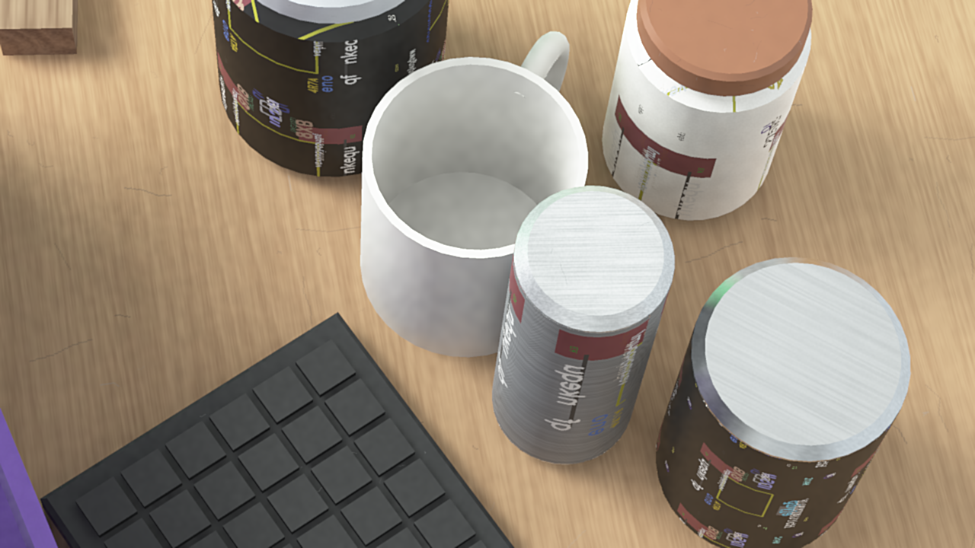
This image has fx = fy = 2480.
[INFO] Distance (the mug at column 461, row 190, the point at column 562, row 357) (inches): 6.0
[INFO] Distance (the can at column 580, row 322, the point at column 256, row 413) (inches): 6.2
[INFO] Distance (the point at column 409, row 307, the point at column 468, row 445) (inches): 2.3
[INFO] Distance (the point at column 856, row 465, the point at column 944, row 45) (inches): 9.4
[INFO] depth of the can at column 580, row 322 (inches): 31.7
